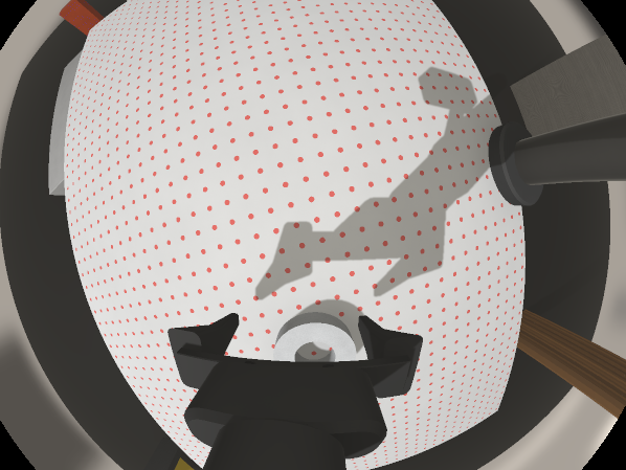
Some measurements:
1. Find the distance between pixel <322, 178> and the camera. (Unit: millimetres)
roughly 163 mm
2. For this image, is pixel <476, 173> less than 68 mm away from the camera? Return a boolean.
false
3. From where this photo was taken, how far away is pixel <163, 188> (millimetres)?
roughly 159 mm
4. How far is pixel <505, 76> to pixel <163, 188> (millimetres)?
roughly 2109 mm
5. Distance of pixel <298, 357> from the lens (millimetres)?
roughly 170 mm
6. ok so pixel <505, 76> and pixel <318, 214>, which one is further away from the camera in this shot
pixel <505, 76>
